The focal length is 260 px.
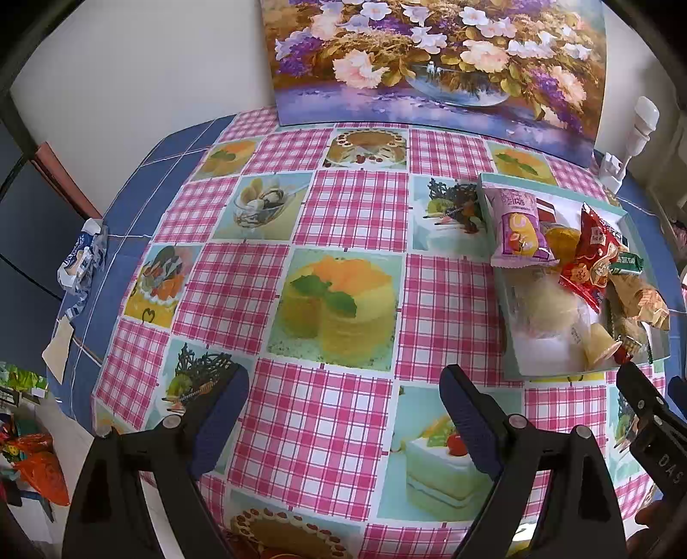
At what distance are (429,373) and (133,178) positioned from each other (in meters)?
0.748

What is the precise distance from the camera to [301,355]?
0.227 m

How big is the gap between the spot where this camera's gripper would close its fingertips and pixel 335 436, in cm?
10.0

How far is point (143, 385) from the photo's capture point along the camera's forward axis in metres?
0.230

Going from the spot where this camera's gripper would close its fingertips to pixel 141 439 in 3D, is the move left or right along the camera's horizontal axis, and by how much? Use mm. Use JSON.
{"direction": "left", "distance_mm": 62}

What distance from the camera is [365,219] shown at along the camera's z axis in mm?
281

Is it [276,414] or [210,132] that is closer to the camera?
[276,414]

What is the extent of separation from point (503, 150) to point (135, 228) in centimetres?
64.3

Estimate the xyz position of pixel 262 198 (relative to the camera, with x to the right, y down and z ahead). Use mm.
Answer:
(-105, -129, 322)

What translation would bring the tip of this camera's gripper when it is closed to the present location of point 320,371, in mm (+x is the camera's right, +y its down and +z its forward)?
(-18, 30, 88)

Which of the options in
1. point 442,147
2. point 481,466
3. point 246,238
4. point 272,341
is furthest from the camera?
point 442,147

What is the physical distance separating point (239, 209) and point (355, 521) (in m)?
0.370

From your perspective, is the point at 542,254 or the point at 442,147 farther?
the point at 442,147

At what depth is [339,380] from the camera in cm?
21.3

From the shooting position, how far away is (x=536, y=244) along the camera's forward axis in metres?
0.174

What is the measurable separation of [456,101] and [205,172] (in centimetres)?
43.6

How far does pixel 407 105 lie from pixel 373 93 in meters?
0.057

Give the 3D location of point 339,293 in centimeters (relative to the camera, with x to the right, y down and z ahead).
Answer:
(-0.3, -0.2, 24.7)

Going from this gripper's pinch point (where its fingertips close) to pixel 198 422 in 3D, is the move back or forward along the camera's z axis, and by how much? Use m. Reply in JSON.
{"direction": "back", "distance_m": 0.064}

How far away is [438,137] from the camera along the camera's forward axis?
336 mm

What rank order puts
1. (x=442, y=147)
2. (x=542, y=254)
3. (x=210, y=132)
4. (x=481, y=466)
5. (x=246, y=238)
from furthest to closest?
(x=210, y=132), (x=442, y=147), (x=246, y=238), (x=542, y=254), (x=481, y=466)

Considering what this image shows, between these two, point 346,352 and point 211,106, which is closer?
point 346,352

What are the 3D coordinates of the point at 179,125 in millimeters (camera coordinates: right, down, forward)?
(-451, -469, 512)

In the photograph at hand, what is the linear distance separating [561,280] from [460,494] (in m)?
0.195

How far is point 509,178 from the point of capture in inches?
9.87

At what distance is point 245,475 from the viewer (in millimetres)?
180

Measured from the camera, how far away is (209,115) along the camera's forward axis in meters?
0.487
